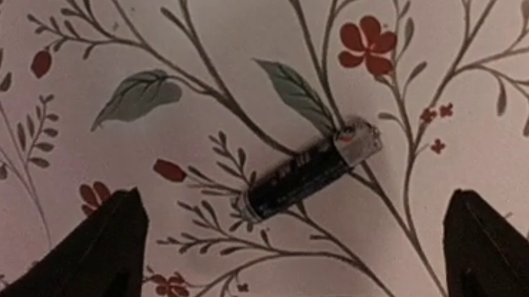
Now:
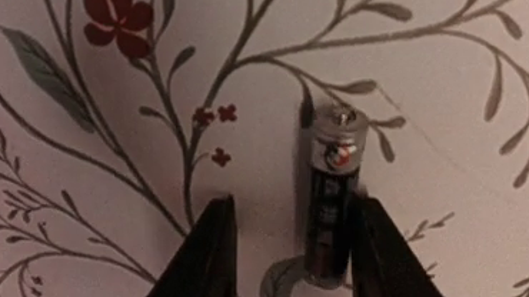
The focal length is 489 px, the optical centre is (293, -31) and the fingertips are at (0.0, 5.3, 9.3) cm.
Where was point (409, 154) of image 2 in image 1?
out of view
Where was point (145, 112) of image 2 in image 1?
[382, 116]
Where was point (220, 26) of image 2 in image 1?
[446, 45]
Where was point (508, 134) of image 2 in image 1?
out of view
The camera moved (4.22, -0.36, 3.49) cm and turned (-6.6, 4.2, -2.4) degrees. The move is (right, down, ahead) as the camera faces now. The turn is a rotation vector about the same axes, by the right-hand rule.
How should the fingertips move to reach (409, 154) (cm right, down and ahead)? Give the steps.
Match in image 1: out of view, so can't triangulate
Depth ~ 9.1 cm
Right of the camera ~ 2.3 cm
Down from the camera ~ 3.7 cm
Offset = (right, down, depth) - fingertips = (2.3, 3.7, 9.1) - (0.0, 5.3, 9.3) = (2.3, -1.6, -0.2) cm
Between the fingers? maybe
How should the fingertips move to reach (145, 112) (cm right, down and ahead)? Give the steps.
Match in image 1: (382, 116)
Lens distortion: noticeable, but triangulation still works here
With the camera's turn undone = (382, 116) rotated by (6.6, -4.2, 2.4) degrees = (339, 58)
Parallax in x = 339 - 145 = 194 px
Pixels from centre = 339 - 293 = 46 px
Depth = (focal length * move right - pixels from centre * move ahead) / parallax = (489 * 4.22 - 46 * 3.49) / 194 = (2063.58 - 160.54) / 194 = 1903.04 / 194 = 9.8 cm
Right of the camera ~ -3.2 cm
Down from the camera ~ 3.0 cm
Offset = (right, down, depth) - fingertips = (-3.2, 3.0, 9.8) - (0.0, 5.3, 9.3) = (-3.2, -2.3, 0.5) cm
Between the fingers? no
